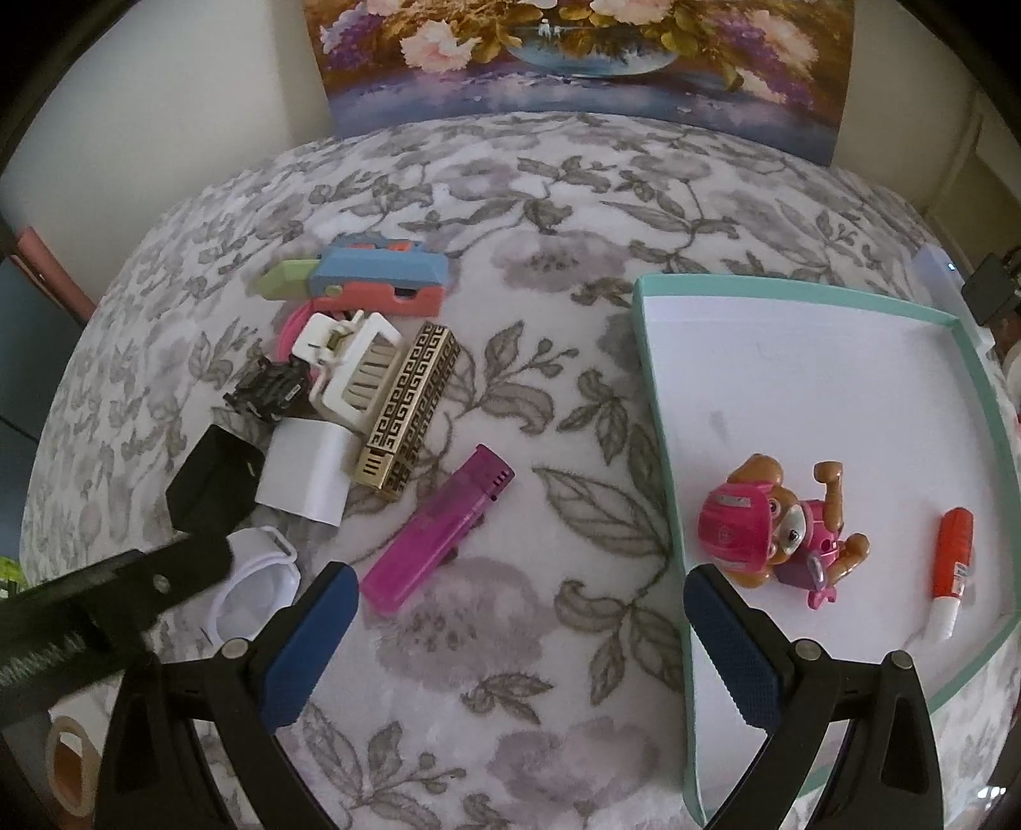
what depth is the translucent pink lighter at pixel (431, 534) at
5.9in from the camera.

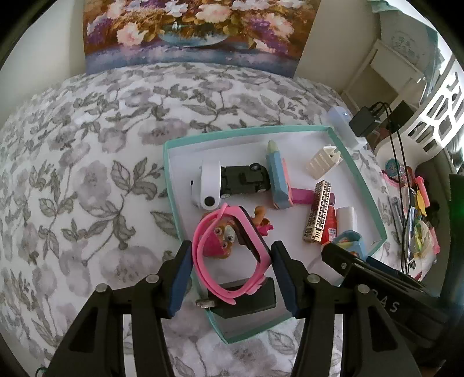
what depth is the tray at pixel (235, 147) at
9.6in from the camera.

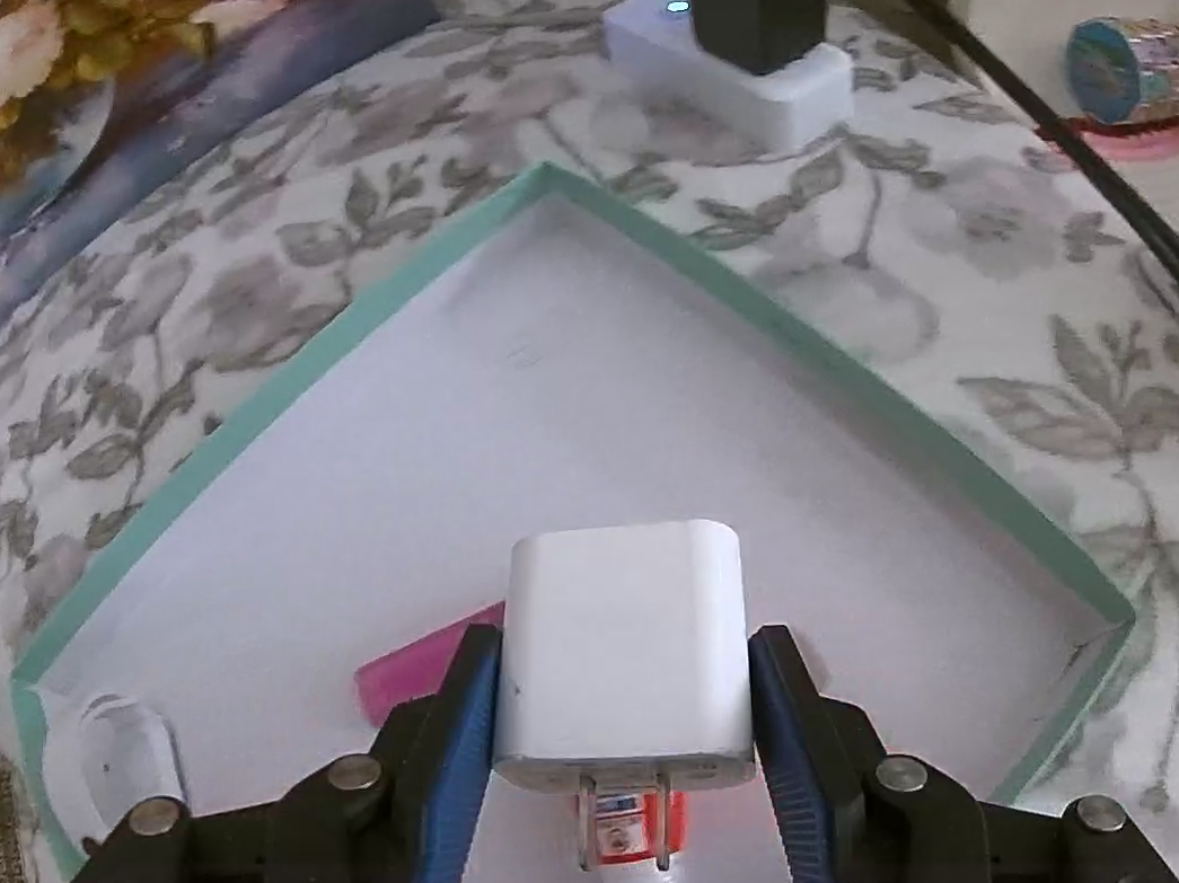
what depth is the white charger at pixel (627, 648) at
4.3in from the camera.

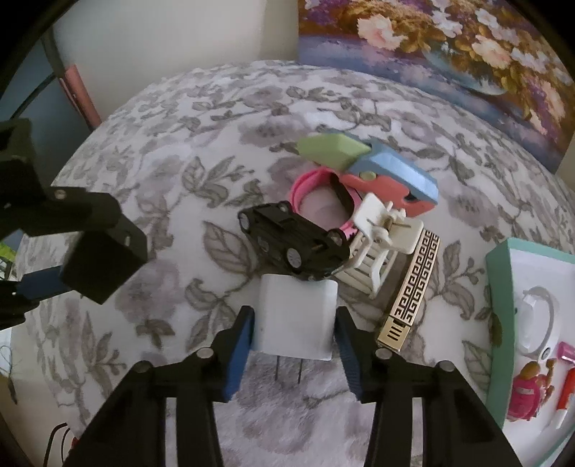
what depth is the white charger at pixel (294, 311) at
4.4in from the camera.

